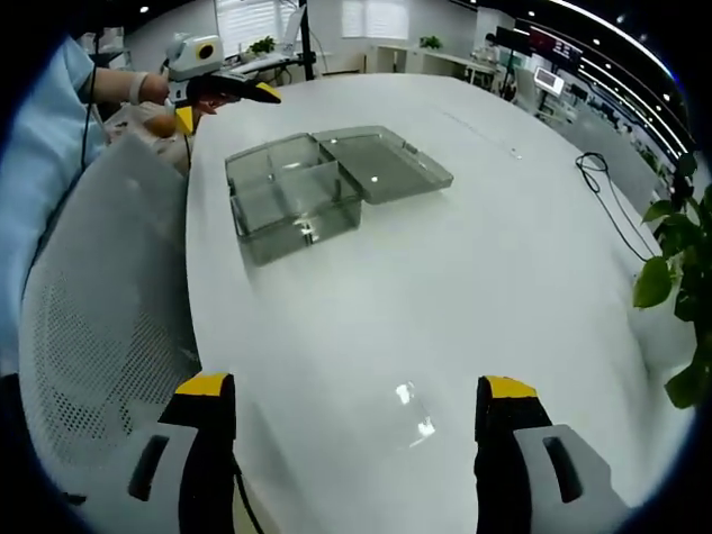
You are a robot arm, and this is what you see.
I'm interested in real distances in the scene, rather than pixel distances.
Tell me how far it is between the point at column 418, row 157 and the point at column 411, row 130. Reply in plain English.

About 15.6 cm.

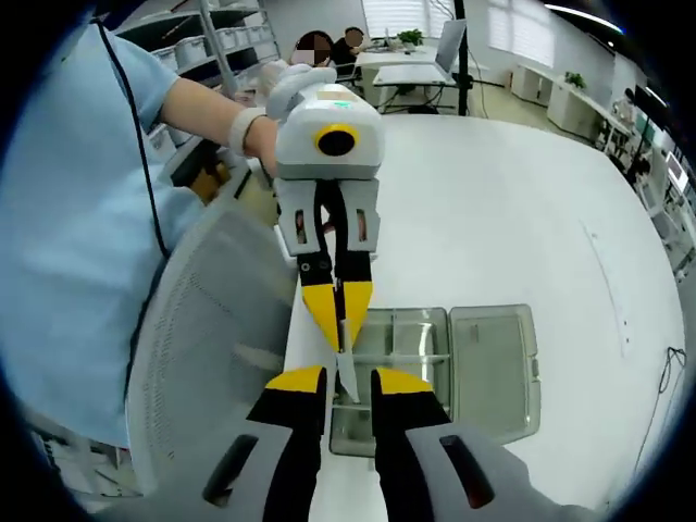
Tell me how far it is between the point at column 358, row 74 and the point at column 475, row 381. Reply in plain English.

About 378.3 cm.

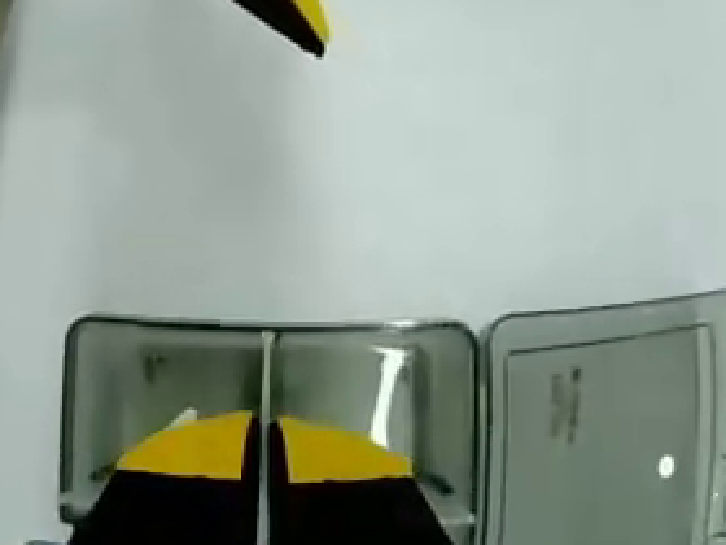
Tell me how far it is between the point at column 480, row 478 and the point at column 86, row 325. Reply in plain English.

About 11.9 cm.

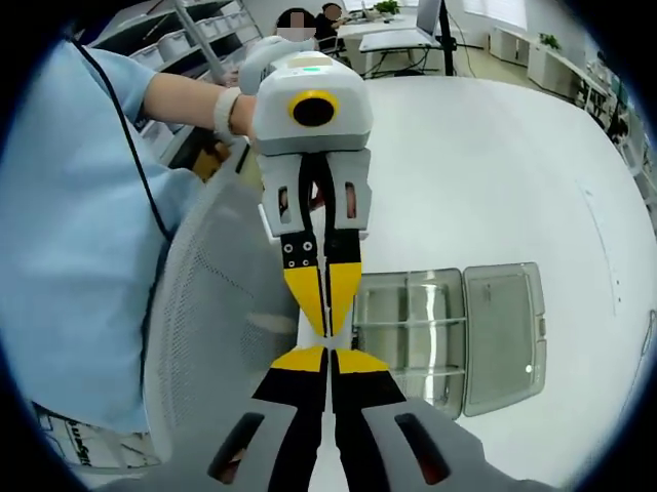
Tell me how far it is between the point at column 447, row 261 and the point at column 340, row 215. Reply in plain English.

About 18.2 cm.

